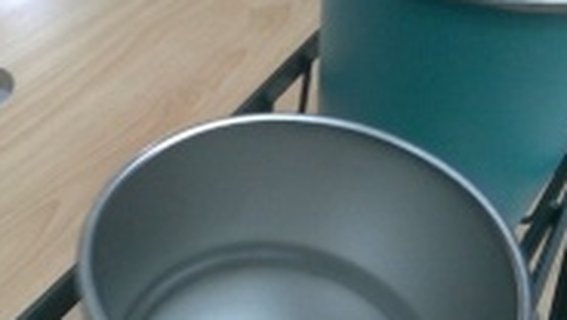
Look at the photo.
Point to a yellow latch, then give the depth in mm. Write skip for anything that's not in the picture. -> skip
